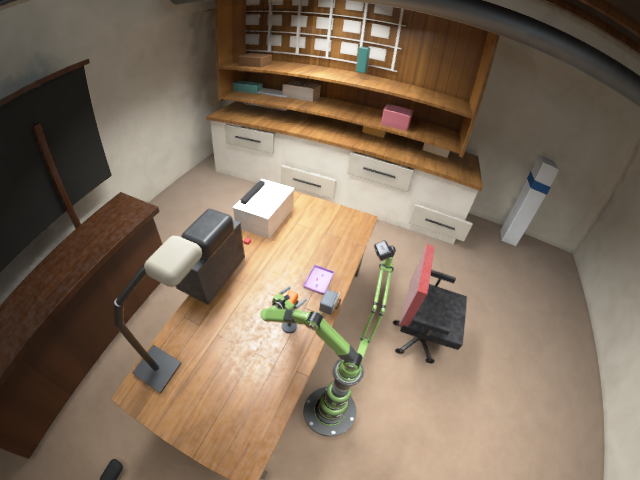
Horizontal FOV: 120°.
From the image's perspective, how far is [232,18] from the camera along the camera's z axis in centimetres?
320.4

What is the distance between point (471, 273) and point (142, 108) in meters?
4.59

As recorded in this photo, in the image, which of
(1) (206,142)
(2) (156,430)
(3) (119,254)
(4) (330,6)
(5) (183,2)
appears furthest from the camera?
(1) (206,142)

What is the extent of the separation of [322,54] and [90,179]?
10.419 feet

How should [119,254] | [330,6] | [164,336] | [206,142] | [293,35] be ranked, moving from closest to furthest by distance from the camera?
1. [164,336]
2. [119,254]
3. [330,6]
4. [293,35]
5. [206,142]

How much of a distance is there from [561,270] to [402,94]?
3.44 meters

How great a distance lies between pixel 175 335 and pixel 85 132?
2229 mm

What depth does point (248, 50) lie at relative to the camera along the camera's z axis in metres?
3.74

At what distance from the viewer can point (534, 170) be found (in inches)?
126.30

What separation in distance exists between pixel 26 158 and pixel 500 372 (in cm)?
484.3

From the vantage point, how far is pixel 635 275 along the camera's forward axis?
222.4 centimetres

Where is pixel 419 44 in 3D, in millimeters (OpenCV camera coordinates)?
(1181, -2321, 2983)

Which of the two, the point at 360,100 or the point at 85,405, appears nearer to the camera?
the point at 85,405

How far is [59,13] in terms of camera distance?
153.8cm

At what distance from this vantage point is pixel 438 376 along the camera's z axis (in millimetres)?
2444

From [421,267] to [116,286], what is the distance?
8.448ft

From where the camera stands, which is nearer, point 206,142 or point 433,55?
point 433,55

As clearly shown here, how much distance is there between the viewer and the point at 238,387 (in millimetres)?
1580

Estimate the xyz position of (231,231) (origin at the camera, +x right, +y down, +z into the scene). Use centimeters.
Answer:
(-57.2, -5.5, 192.0)

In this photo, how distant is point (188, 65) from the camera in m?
3.58

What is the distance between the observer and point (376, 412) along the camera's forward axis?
2.19 metres

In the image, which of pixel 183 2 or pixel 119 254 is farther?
pixel 183 2

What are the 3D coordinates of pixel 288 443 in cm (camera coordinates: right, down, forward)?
(-24.0, 155.0, 196.5)
